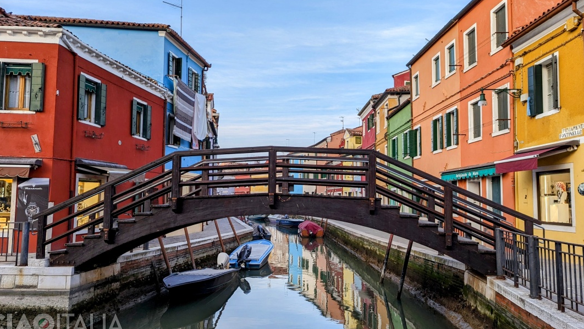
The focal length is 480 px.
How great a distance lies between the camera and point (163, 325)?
12.8 m

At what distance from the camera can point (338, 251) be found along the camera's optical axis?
30326mm

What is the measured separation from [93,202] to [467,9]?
14.3m

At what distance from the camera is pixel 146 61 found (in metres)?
21.1

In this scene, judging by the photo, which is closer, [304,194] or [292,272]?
[304,194]

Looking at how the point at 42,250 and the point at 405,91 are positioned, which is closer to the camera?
the point at 42,250

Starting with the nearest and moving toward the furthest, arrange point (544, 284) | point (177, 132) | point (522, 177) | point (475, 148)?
point (544, 284) → point (522, 177) → point (475, 148) → point (177, 132)

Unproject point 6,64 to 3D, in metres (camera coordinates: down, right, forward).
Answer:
(-2.57, -7.30, 12.46)

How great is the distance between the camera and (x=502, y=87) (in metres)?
14.3

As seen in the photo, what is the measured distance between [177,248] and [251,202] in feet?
27.4

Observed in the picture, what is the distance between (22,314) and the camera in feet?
33.2

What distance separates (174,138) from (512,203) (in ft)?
47.5

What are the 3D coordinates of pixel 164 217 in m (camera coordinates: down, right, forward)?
(1.10, -2.67, 10.12)

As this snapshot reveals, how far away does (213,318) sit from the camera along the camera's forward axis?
1382cm

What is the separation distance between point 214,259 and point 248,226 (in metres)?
16.1

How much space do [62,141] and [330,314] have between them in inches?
349

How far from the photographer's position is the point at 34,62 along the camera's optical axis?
12380mm

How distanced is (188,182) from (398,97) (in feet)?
70.7

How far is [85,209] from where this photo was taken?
33.3 ft

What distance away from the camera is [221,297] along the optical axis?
16583 millimetres

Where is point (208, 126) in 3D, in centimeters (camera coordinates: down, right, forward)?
(-224, -498, 2866)

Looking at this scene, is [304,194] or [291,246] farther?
[291,246]

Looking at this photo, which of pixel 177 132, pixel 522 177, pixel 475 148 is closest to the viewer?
pixel 522 177
